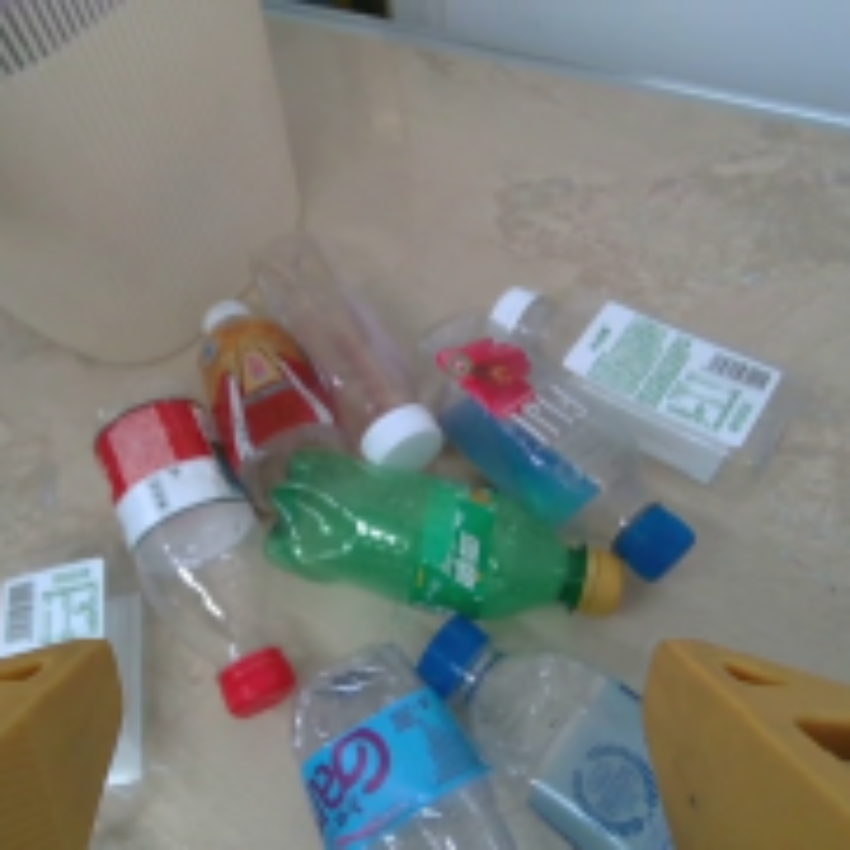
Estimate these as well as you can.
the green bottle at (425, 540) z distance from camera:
301mm
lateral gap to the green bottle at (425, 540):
18mm right
